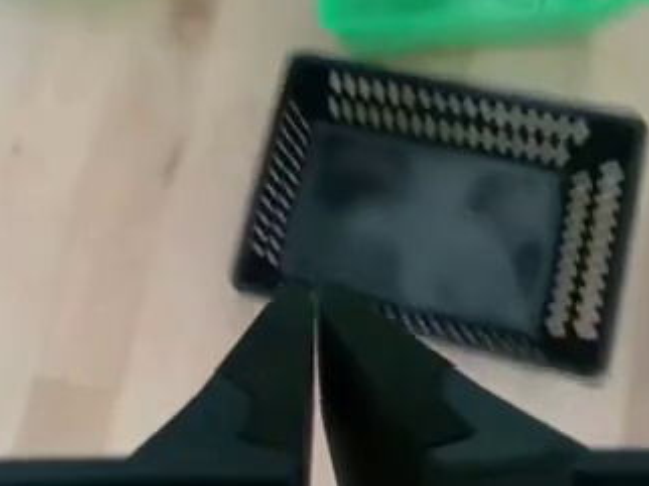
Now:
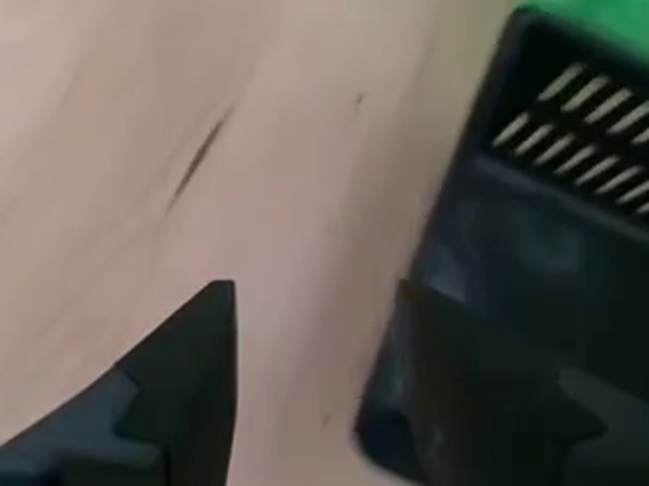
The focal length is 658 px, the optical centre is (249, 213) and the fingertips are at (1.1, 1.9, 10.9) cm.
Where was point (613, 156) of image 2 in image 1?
[387, 110]
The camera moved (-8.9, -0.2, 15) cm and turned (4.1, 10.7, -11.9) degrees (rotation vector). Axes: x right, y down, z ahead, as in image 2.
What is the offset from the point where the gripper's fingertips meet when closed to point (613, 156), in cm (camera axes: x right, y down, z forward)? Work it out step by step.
In image 1: (387, 110)
Lens distortion: small
With the camera's turn undone = (387, 110) rotated by (-4.1, -10.7, 11.9) degrees = (275, 177)
Shift in x = 275 - 613 = -338 px
Pixels from centre = 275 - 249 = 26 px
Depth = (focal length * move right - pixels from centre * move ahead) / shift = (658 * (-8.9) - 26 * 15) / (-338) = (-5856.2 - 390) / (-338) = -6246.2 / (-338) = 18.5 cm
Right of the camera = (x - centre x) * depth / focal length = (613 - 249) * 18.5 / 658 = 10.2 cm
Down from the camera = (y - centre y) * depth / focal length = (156 - 213) * 18.5 / 658 = -1.6 cm
Offset = (right, down, depth) - fingertips = (10.2, -1.6, 18.5) - (1.1, 1.9, 10.9) = (9.1, -3.5, 7.6) cm
Between the fingers? no
